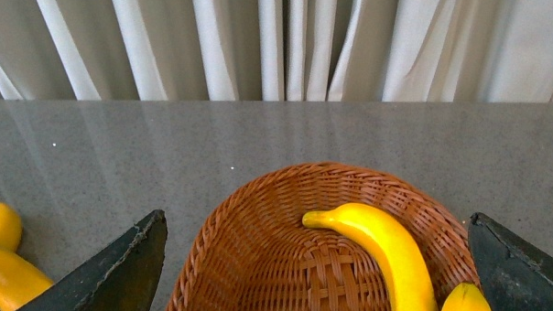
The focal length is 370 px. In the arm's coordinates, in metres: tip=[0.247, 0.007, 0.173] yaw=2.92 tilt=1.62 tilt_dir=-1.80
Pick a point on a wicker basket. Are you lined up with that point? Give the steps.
Wicker basket: at (267, 284)
Spot straight below the gripper: below the image
Gap right in the image ≈ -0.033 m
Gap up in the image ≈ 0.162 m
Image right, in the arm's axes = (cos(yaw), sin(yaw)) = (cos(2.92), sin(2.92)) = (-0.976, 0.220)
Image up, in the arm's axes = (-sin(yaw), cos(yaw)) = (-0.220, -0.976)
Move = gap right · image right + gap up · image up = -0.033 · (-0.976, 0.220) + 0.162 · (-0.220, -0.976) = (-0.003, -0.165) m
Target = tip + move = (0.247, 0.007) + (-0.003, -0.165) = (0.244, -0.158) m
Distance to move = √((-0.003)² + (-0.165)²) = 0.165 m
Lined up (within 0.02 m)? 0.165 ≥ 0.02, so no
